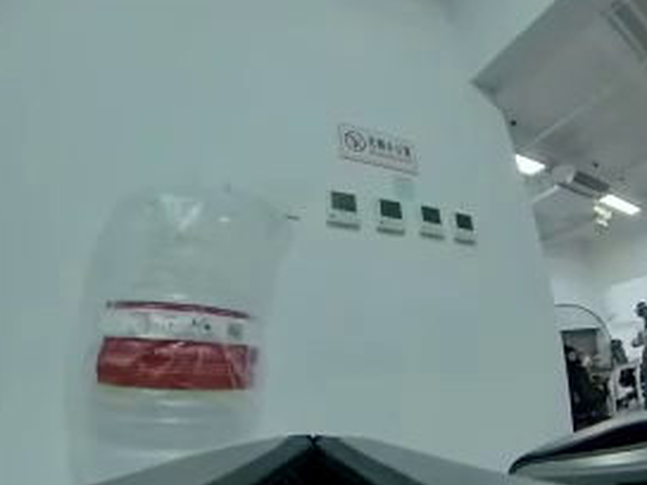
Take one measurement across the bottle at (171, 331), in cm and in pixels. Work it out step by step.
Real span ≈ 23.0 cm
Endpoints: (89, 318), (261, 347)
Span in the image = √((261 - 89)² + (347 - 318)²) = 174 px
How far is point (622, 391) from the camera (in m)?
5.030
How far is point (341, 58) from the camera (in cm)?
112.5
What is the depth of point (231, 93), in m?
0.890
